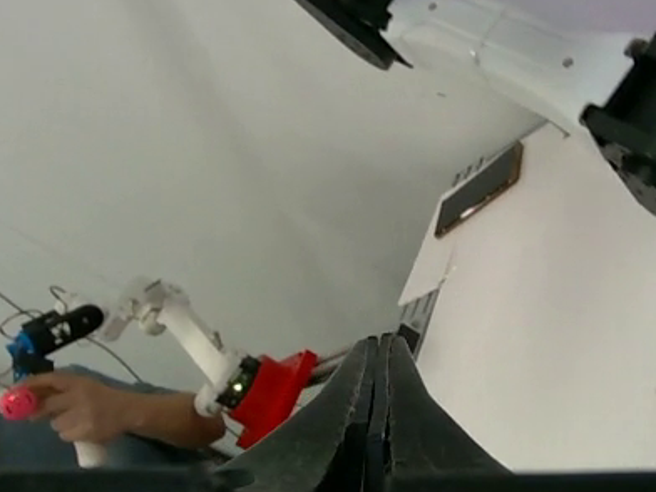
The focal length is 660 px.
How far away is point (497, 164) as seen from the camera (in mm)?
853

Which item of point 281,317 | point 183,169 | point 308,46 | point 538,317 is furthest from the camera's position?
point 281,317

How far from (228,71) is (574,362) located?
1.806ft

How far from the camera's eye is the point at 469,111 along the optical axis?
2.691 ft

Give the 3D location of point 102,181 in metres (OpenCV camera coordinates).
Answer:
(-0.354, -0.102, 1.099)

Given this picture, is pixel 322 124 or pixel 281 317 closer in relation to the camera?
pixel 322 124

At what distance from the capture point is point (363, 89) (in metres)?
0.829

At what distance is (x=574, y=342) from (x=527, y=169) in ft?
1.078

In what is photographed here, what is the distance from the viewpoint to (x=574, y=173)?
67.7 cm

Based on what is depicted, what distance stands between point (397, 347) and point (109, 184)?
1043 millimetres

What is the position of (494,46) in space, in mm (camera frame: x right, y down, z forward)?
(105, -126, 410)

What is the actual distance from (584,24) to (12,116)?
80.3 centimetres

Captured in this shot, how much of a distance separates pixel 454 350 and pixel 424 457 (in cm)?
63.3

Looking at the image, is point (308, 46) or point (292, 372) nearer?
point (308, 46)

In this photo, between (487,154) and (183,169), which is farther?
(183,169)

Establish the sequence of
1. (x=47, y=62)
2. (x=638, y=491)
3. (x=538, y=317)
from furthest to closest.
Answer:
(x=47, y=62)
(x=538, y=317)
(x=638, y=491)

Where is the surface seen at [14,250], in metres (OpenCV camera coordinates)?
(-0.606, 0.009, 1.359)

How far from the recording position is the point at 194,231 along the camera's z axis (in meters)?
1.162

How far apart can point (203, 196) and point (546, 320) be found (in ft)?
2.135

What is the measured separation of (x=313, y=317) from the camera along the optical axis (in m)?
1.316

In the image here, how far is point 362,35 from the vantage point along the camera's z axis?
48.6 cm

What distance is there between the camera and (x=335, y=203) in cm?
102.1

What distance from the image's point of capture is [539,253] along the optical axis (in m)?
0.647
